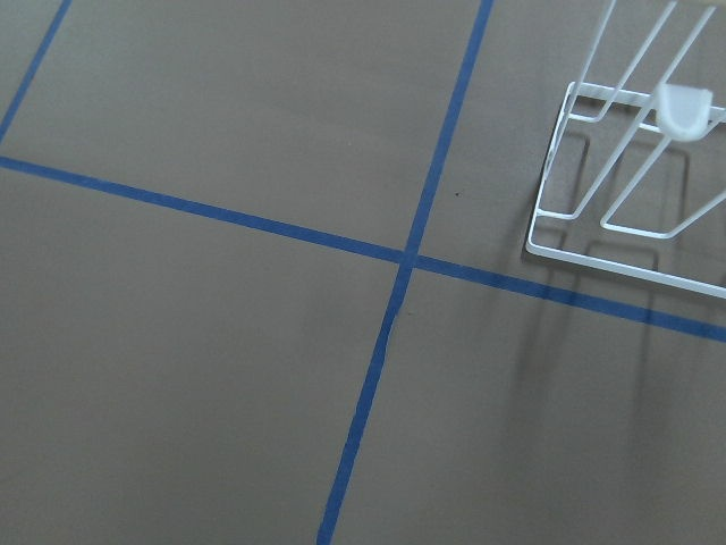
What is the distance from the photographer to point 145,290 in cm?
40.5

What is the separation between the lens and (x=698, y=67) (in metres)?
0.38

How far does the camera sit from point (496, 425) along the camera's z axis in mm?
337

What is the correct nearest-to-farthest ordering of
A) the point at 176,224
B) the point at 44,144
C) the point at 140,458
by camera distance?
1. the point at 140,458
2. the point at 176,224
3. the point at 44,144

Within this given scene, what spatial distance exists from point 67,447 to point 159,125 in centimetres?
26.5

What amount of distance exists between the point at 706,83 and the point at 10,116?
22.88 inches

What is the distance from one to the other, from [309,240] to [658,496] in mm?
281

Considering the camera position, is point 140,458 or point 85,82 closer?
point 140,458

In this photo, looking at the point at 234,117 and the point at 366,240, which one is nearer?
the point at 366,240

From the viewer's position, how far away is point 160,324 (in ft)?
1.30

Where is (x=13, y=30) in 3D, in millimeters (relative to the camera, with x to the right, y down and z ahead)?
(-345, -236, 511)

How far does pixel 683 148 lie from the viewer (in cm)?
36.8

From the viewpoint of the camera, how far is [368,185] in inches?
15.76

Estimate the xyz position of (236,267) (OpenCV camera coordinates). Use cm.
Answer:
(-9.7, -0.3, 39.8)

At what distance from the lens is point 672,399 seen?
32.4 centimetres

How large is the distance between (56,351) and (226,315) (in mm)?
139

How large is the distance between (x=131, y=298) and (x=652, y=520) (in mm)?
385

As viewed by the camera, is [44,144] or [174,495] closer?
[174,495]

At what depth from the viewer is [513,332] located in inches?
13.83

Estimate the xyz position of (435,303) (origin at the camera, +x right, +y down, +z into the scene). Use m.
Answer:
(0.049, 0.023, 0.366)

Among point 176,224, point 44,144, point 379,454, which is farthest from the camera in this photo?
point 44,144

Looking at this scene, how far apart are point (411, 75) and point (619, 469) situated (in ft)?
1.05

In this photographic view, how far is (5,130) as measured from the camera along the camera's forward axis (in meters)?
0.47
